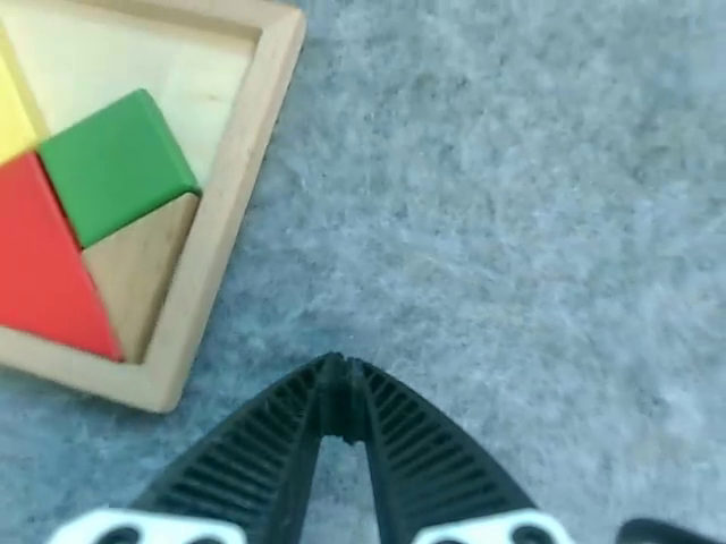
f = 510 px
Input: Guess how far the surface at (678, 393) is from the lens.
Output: 133 mm
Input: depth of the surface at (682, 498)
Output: 128 mm
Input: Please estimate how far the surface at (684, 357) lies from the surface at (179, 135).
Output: 154 mm
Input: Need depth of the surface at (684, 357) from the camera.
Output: 134 mm
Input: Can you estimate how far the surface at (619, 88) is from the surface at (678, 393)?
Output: 86 mm
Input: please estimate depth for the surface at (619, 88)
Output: 148 mm
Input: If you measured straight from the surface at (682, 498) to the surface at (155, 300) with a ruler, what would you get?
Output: 145 mm
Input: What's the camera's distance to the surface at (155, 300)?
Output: 137 mm
